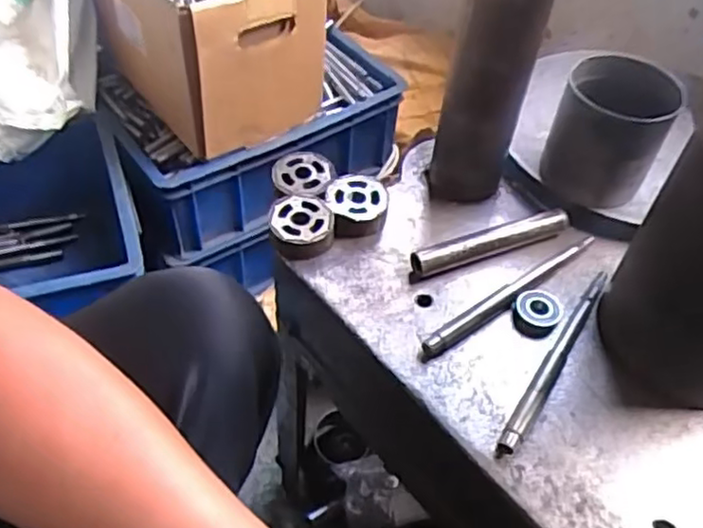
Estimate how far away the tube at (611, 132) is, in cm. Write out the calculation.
Edge pixels: (639, 58), (566, 202)
True size ≈ 13.5 cm
Size in the image = √((639 - 566)² + (202 - 58)²) = 161 px
Focal length ≈ 670 px
Depth = focal length · true size / size in the image = 670 · 13.5 / 161 = 56.2 cm
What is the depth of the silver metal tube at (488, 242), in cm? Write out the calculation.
Edge pixels: (410, 269), (567, 216)
True size ≈ 13.6 cm
Size in the image = √((567 - 410)² + (269 - 216)²) = 166 px
Depth = focal length · true size / size in the image = 670 · 13.6 / 166 = 54.9 cm
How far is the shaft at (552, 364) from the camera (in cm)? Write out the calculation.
Edge pixels: (605, 273), (501, 456)
True size ≈ 15.3 cm
Size in the image = √((605 - 501)² + (456 - 273)²) = 210 px
Depth = focal length · true size / size in the image = 670 · 15.3 / 210 = 48.8 cm
